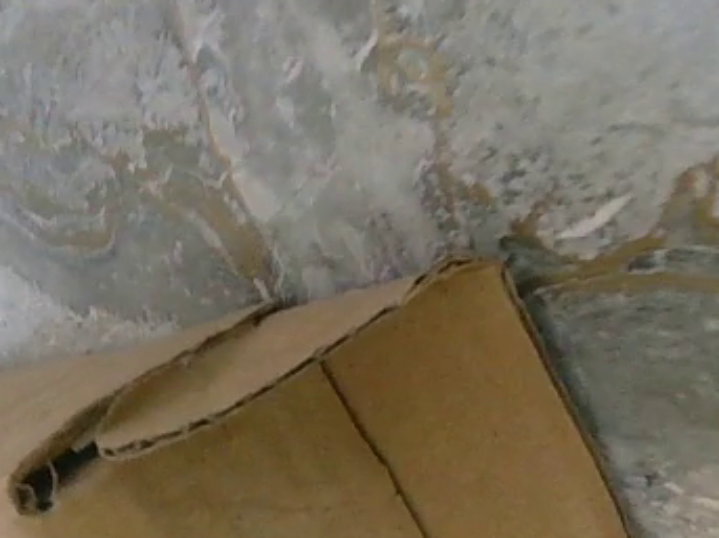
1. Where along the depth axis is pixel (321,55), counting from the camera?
Around 0.108 m.
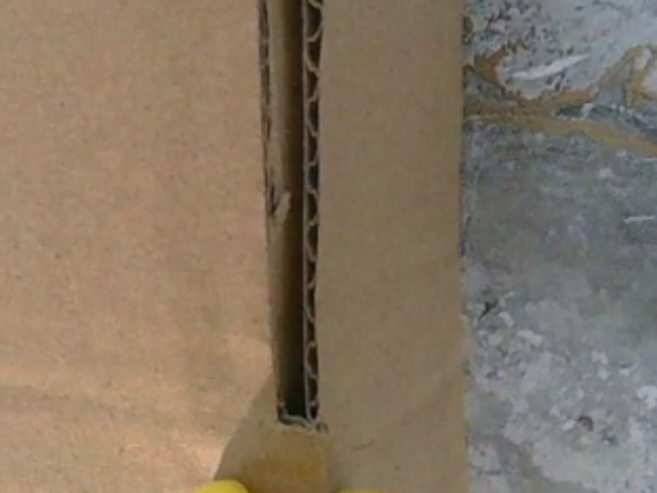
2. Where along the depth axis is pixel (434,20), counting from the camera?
Around 0.123 m.
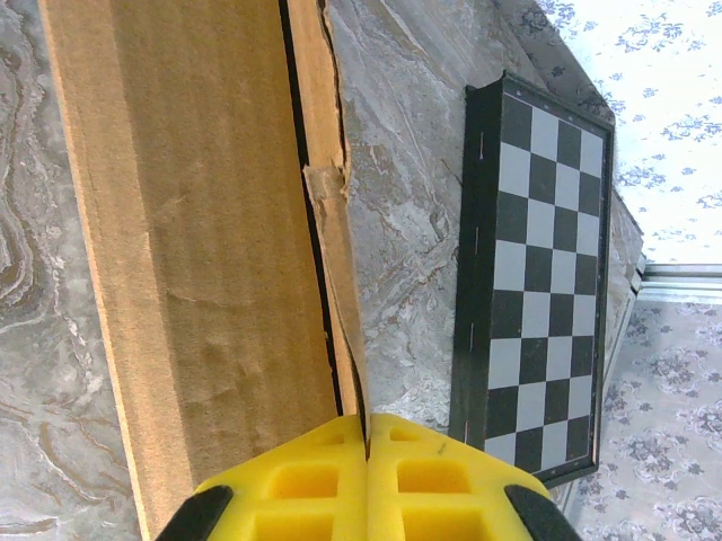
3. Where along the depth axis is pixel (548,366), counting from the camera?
Around 0.395 m.
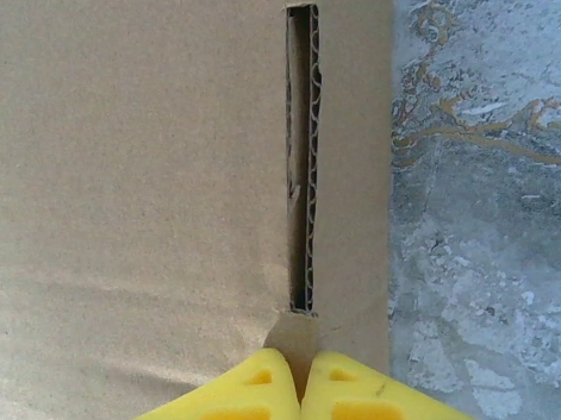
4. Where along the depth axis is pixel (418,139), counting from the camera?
Around 0.130 m.
